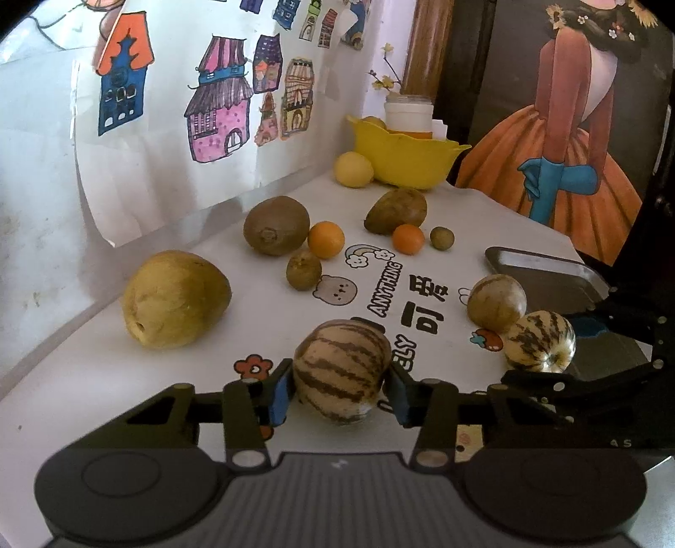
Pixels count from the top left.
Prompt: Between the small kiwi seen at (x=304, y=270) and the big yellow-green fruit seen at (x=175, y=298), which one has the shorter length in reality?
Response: The small kiwi

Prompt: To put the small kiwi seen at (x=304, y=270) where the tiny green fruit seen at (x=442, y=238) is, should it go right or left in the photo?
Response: Right

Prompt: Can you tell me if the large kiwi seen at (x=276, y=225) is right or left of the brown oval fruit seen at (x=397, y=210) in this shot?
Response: Left

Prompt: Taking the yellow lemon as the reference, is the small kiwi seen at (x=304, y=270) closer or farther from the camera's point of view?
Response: Closer

